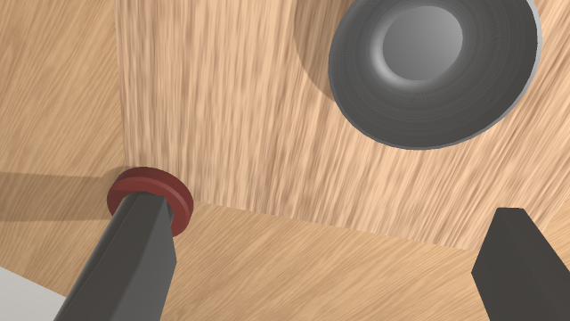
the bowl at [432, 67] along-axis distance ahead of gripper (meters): 0.268
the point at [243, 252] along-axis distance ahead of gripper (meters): 0.283
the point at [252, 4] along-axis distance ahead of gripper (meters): 0.281
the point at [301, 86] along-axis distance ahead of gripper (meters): 0.279
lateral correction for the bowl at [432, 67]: right
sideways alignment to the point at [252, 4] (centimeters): left 4.4
